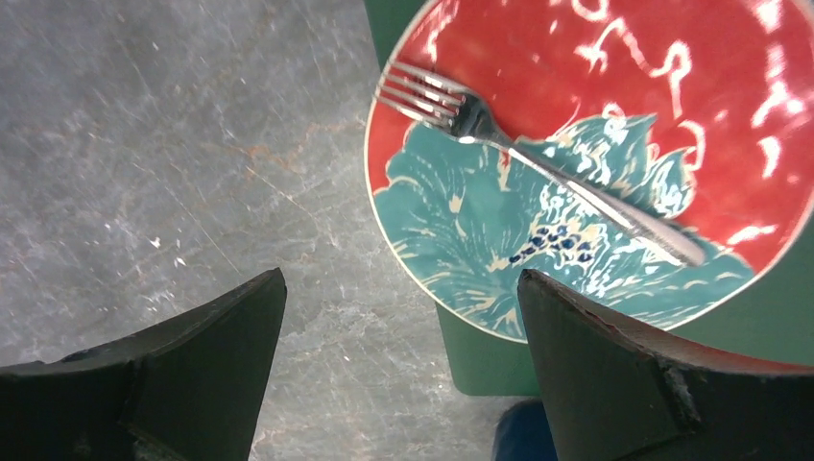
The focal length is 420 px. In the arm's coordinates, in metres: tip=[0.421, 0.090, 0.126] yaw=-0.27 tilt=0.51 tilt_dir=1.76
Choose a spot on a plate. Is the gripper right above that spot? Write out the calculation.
Plate: pixel (651, 91)
Going straight down, the gripper lands at: (445, 187)
Gap right in the image ≈ 0.097 m
Gap up in the image ≈ 0.056 m
Image right, in the arm's axes = (cos(yaw), sin(yaw)) = (cos(-0.27), sin(-0.27)) = (0.964, -0.267)
Image up, in the arm's axes = (-sin(yaw), cos(yaw)) = (0.267, 0.964)
Move = gap right * image right + gap up * image up = 0.097 * (0.964, -0.267) + 0.056 * (0.267, 0.964) = (0.108, 0.028) m
Goal = tip + move = (0.421, 0.090) + (0.108, 0.028) = (0.529, 0.118) m
Length of the move = sqrt(0.108^2 + 0.028^2) = 0.112 m
Lined up (within 0.02 m)? 0.112 >= 0.02, so no
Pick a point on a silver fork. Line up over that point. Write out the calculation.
Silver fork: pixel (431, 98)
Going straight down, the gripper lands at: (445, 187)
Gap right in the image ≈ -0.008 m
Gap up in the image ≈ 0.051 m
Image right, in the arm's axes = (cos(yaw), sin(yaw)) = (cos(-0.27), sin(-0.27)) = (0.964, -0.267)
Image up, in the arm's axes = (-sin(yaw), cos(yaw)) = (0.267, 0.964)
Move = gap right * image right + gap up * image up = -0.008 * (0.964, -0.267) + 0.051 * (0.267, 0.964) = (0.006, 0.051) m
Goal = tip + move = (0.421, 0.090) + (0.006, 0.051) = (0.427, 0.141) m
Length of the move = sqrt(0.006^2 + 0.051^2) = 0.051 m
Lined up to begin with (within 0.02 m)? 0.051 >= 0.02, so no
